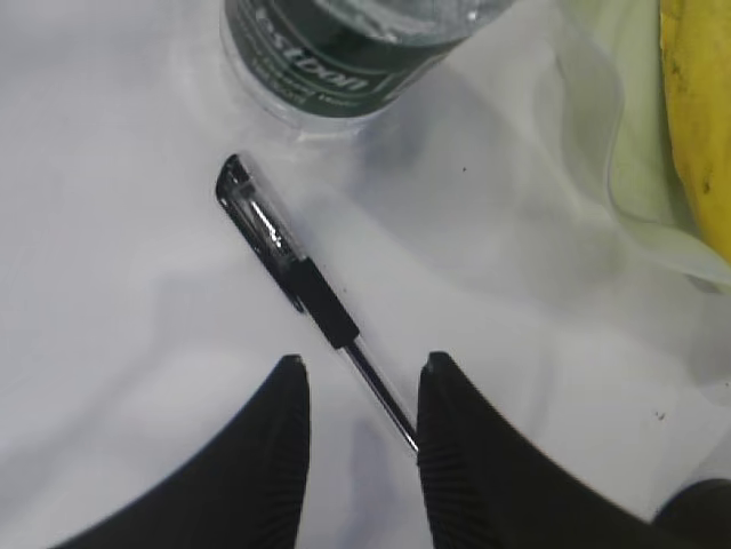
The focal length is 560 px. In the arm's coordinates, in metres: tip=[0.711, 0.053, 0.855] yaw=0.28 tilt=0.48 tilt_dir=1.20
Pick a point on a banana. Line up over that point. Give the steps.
Banana: pixel (700, 126)
Where the gripper would land: (297, 321)
Gap right in the picture ≈ 0.143 m
Gap up in the picture ≈ 0.066 m
Picture right, in the arm's axes = (cos(yaw), sin(yaw)) = (cos(0.28), sin(0.28)) = (0.961, 0.276)
Picture up, in the arm's axes = (-sin(yaw), cos(yaw)) = (-0.276, 0.961)
Move = gap right × picture right + gap up × picture up = 0.143 × (0.961, 0.276) + 0.066 × (-0.276, 0.961) = (0.119, 0.103) m
Goal = tip + move = (0.711, 0.053) + (0.119, 0.103) = (0.830, 0.156) m
Distance to move = √(0.119² + 0.103²) = 0.157 m
Lined up to begin with (within 0.02 m)? 0.157 ≥ 0.02, so no
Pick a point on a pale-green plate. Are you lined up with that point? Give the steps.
Pale-green plate: pixel (621, 160)
Where the gripper would land: (297, 321)
Gap right in the picture ≈ 0.132 m
Gap up in the picture ≈ 0.057 m
Picture right, in the arm's axes = (cos(yaw), sin(yaw)) = (cos(0.28), sin(0.28)) = (0.961, 0.276)
Picture up, in the arm's axes = (-sin(yaw), cos(yaw)) = (-0.276, 0.961)
Move = gap right × picture right + gap up × picture up = 0.132 × (0.961, 0.276) + 0.057 × (-0.276, 0.961) = (0.111, 0.091) m
Goal = tip + move = (0.711, 0.053) + (0.111, 0.091) = (0.822, 0.144) m
Distance to move = √(0.111² + 0.091²) = 0.144 m
Lined up (within 0.02 m)? 0.144 ≥ 0.02, so no
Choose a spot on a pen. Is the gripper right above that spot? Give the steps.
Pen: pixel (299, 283)
Where the gripper would land: (297, 321)
Gap right in the picture ≈ 0.000 m
Gap up in the picture ≈ 0.014 m
Picture right, in the arm's axes = (cos(yaw), sin(yaw)) = (cos(0.28), sin(0.28)) = (0.961, 0.276)
Picture up, in the arm's axes = (-sin(yaw), cos(yaw)) = (-0.276, 0.961)
Move = gap right × picture right + gap up × picture up = 0.000 × (0.961, 0.276) + 0.014 × (-0.276, 0.961) = (-0.004, 0.013) m
Goal = tip + move = (0.711, 0.053) + (-0.004, 0.013) = (0.707, 0.066) m
Distance to move = √((-0.004)² + 0.013²) = 0.014 m
Lined up (within 0.02 m)? 0.014 < 0.02, so yes
